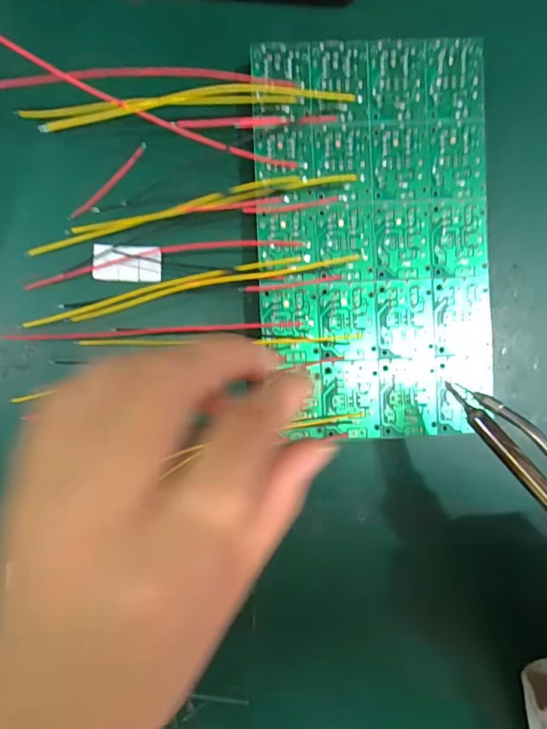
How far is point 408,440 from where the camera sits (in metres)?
0.216

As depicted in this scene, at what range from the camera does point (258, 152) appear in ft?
0.665

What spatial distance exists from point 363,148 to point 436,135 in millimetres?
33

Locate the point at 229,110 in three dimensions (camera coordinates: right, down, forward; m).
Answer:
(-0.019, -0.109, 0.199)

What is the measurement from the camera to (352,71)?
20.3 centimetres

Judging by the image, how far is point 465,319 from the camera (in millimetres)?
206

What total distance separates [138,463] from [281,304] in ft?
0.359

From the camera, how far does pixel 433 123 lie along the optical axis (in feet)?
0.672

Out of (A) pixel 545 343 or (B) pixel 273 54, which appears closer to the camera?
(B) pixel 273 54

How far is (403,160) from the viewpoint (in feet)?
0.672

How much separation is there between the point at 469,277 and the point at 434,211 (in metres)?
0.033

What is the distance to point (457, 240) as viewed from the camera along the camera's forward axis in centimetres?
20.6

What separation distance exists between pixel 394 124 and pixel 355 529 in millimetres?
185

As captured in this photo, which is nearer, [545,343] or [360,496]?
[360,496]

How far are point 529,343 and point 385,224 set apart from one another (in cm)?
28.4

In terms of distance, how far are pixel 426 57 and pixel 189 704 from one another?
1.019 ft

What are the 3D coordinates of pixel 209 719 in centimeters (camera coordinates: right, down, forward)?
(-2.9, 16.3, 21.3)

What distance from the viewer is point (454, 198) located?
205mm

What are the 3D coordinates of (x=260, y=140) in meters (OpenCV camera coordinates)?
(-0.006, -0.098, 0.203)

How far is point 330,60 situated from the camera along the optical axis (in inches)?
7.98
